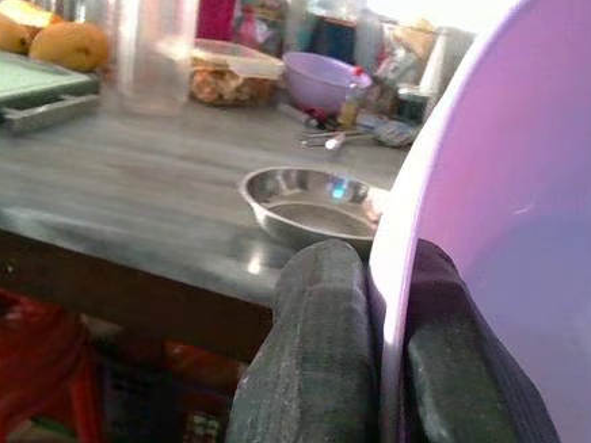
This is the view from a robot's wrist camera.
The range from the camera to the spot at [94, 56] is 78 centimetres.
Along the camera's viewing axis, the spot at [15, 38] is 74 centimetres out.
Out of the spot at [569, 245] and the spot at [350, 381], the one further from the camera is the spot at [569, 245].
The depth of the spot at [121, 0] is 63 centimetres.
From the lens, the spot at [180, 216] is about 42 centimetres away.
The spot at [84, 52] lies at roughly 77 centimetres from the camera.
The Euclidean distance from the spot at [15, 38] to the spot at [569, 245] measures 78 centimetres.
